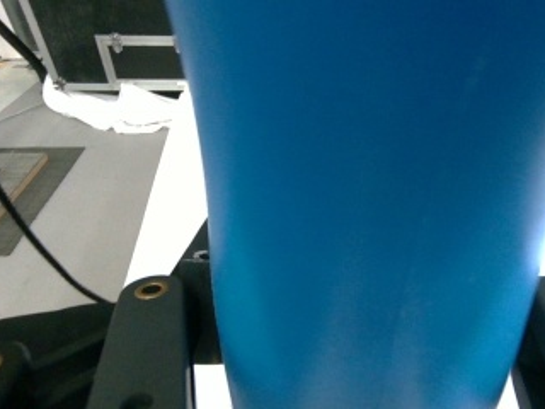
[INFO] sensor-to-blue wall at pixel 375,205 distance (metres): 0.04
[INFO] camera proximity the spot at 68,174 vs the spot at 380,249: spot at 380,249
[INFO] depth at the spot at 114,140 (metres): 1.72
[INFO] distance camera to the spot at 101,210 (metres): 1.35
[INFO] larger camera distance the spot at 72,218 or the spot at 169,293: spot at 72,218
